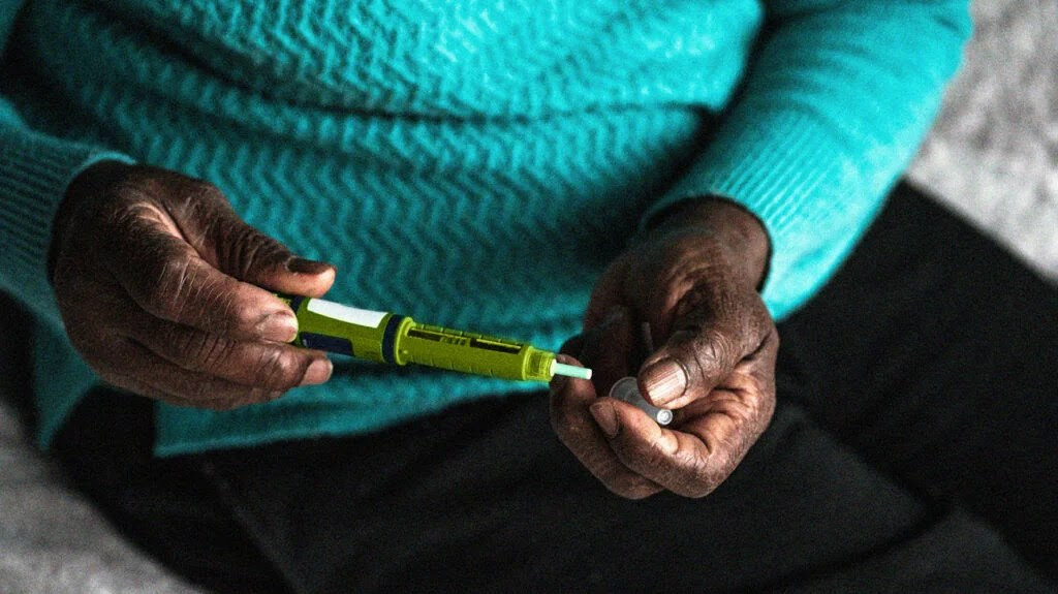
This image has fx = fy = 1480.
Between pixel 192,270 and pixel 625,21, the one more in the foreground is pixel 192,270.
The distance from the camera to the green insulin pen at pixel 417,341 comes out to 0.55m.
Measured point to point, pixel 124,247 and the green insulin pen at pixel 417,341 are 0.12m apart.
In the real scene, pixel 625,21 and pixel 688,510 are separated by 0.23m, point to point.
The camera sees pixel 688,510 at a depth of 0.66m.
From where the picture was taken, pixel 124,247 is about 0.57m away.
